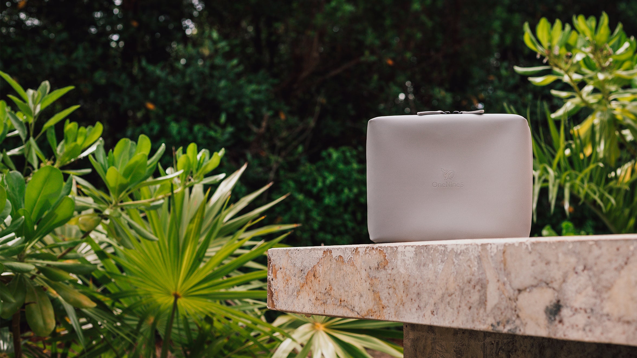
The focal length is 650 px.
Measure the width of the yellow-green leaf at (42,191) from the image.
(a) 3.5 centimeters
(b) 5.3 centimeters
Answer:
b
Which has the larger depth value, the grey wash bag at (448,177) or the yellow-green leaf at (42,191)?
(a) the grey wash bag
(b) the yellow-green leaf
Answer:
b
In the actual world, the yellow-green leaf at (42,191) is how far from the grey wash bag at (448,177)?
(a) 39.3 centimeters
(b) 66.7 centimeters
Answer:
b
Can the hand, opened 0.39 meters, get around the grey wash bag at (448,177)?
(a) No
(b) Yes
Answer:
b
